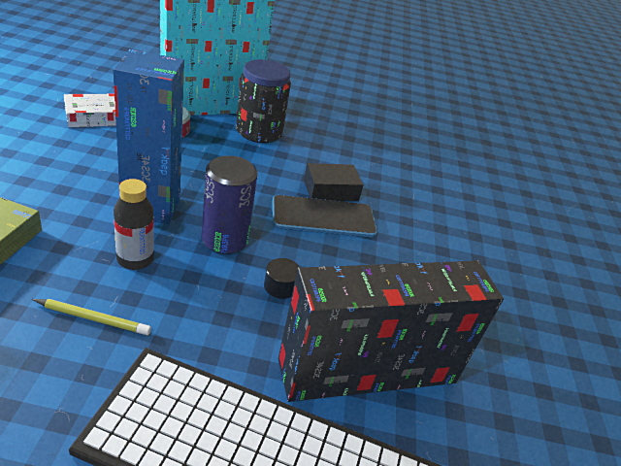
Query: Compare the depth of the can near (228, 203) and the box near (90, 110); which is closer to the camera?
Result: The can.
Query: Measure the straight-line distance from the can near (228, 203) to the bottle near (133, 226).
Result: About 0.119 m.
Query: I'd like the distance from the camera to the bottle near (133, 226).
Result: About 0.664 m.
Query: Report the depth value at the spot at (299, 200).
Result: About 0.873 m.
Query: I need to know: is the spot at (375, 365) over 0.41 m from the camera? Answer yes or no.
Result: Yes.
Query: What's the depth to the spot at (620, 244)?
Result: About 0.953 m.
Query: camera distance: the spot at (571, 204) less than the spot at (571, 49)? Answer yes or no.
Result: Yes.
Query: Estimate the camera's range to the spot at (246, 73).
Result: About 0.934 m.
